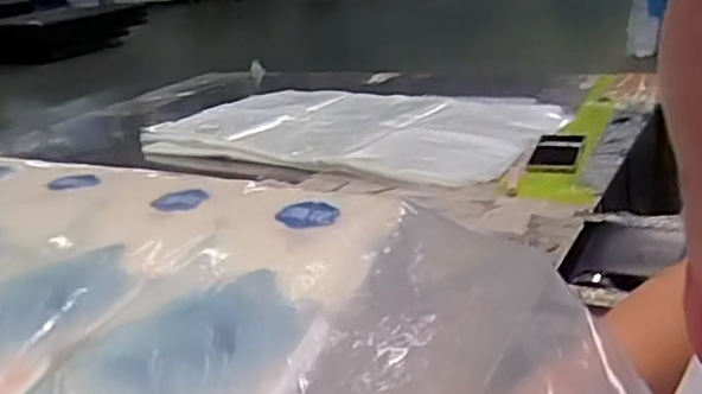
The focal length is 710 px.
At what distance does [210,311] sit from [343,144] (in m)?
1.02

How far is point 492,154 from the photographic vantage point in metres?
1.23

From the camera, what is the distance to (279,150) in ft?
4.42

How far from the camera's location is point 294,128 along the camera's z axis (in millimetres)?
1500

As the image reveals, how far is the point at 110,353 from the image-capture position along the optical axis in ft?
0.85

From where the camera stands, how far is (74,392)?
0.24m

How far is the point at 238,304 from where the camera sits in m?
0.28

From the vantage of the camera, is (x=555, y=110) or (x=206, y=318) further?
(x=555, y=110)

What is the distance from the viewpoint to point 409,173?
116.2 cm

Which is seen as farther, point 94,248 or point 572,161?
point 572,161

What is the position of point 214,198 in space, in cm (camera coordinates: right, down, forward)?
(-8.1, 0.1, 41.7)

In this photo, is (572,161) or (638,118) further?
(638,118)

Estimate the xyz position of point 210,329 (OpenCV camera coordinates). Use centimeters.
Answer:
(-5.3, 5.0, 26.9)

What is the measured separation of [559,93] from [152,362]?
1458mm

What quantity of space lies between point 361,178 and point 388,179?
51 millimetres

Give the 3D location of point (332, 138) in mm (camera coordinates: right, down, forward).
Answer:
(-35, -112, 1347)

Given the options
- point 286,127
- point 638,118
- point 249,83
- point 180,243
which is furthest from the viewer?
point 249,83

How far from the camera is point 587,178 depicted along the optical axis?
1102mm

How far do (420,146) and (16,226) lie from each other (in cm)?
92.4

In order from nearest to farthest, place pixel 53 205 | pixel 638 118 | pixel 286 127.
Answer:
pixel 53 205
pixel 638 118
pixel 286 127

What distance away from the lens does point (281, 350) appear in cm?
25.6

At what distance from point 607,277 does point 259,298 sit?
23.91 inches

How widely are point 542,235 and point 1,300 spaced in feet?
2.39
